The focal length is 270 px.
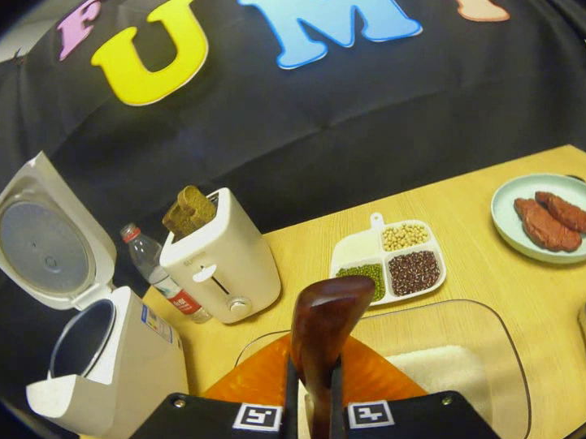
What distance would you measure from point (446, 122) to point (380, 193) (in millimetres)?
254

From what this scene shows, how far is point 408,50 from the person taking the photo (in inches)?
16.24

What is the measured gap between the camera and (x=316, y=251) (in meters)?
0.46

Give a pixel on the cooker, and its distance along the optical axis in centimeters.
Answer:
(115, 359), 18.5 centimeters

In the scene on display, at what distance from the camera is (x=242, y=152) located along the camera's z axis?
0.58m

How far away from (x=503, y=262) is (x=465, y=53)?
0.53 metres

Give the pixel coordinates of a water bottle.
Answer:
(155, 273)

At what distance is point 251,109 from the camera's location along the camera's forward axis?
52.8 centimetres

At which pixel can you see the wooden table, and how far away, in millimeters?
(521, 286), 203 millimeters

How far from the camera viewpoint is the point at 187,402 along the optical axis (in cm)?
6.2

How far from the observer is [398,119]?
1.645ft

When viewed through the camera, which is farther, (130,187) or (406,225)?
(130,187)

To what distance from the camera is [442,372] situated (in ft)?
0.54

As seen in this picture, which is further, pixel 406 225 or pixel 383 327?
pixel 406 225

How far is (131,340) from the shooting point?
0.767ft

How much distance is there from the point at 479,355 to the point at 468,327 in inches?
1.76

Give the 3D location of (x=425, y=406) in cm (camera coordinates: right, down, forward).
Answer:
(4.2, 7.1, 5.6)

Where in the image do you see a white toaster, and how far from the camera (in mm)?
[216,261], 326 mm

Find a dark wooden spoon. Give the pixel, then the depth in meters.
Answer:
(322,318), 0.082 meters

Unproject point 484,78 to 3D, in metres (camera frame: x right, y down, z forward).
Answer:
(0.433, -0.382, 0.393)

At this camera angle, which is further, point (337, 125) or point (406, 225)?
point (337, 125)

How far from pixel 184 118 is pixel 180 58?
0.18 metres
